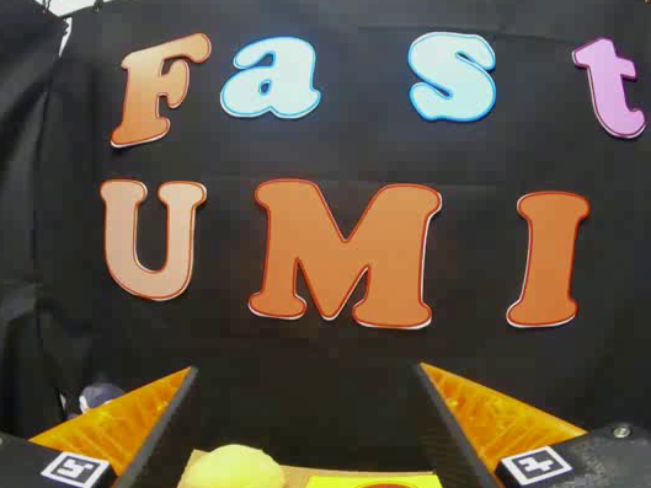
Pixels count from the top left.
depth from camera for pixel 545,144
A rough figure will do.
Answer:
Somewhere near 74 centimeters.
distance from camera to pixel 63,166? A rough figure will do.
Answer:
It's 100 centimeters away.
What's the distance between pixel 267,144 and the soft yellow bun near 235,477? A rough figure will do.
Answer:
Roughly 77 centimeters in a straight line.
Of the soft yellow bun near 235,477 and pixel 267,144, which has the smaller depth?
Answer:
The soft yellow bun near 235,477 is closer.
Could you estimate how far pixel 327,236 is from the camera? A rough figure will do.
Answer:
It's roughly 81 centimeters from the lens.
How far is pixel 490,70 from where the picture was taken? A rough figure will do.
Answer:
The camera is 77 centimeters from pixel 490,70.
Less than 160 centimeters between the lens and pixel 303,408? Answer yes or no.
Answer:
yes
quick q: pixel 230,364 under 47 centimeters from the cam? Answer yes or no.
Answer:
no
